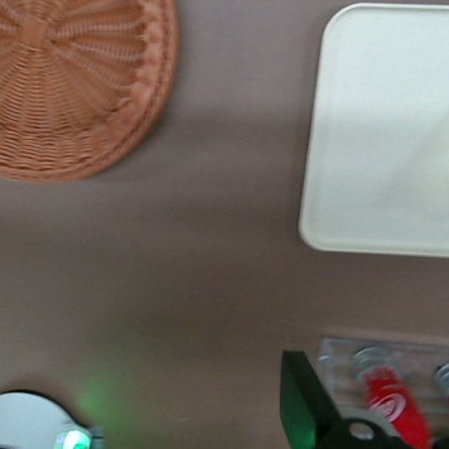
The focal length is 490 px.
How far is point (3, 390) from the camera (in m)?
0.700
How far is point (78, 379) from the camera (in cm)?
68.4
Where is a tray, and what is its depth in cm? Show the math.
Position in the image: (402, 67)
Edge pixels: (437, 255), (443, 6)
Size in pixels = sqrt((443 - 437)**2 + (255 - 6)**2) = 249 px
Actual size ~ 27.1 cm
Distance from the camera = focal length * actual size / size in pixels = 490 * 27.1 / 249 = 53.3 cm
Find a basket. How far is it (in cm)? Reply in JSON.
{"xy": [27, 20], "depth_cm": 49.3}
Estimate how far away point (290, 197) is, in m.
0.554
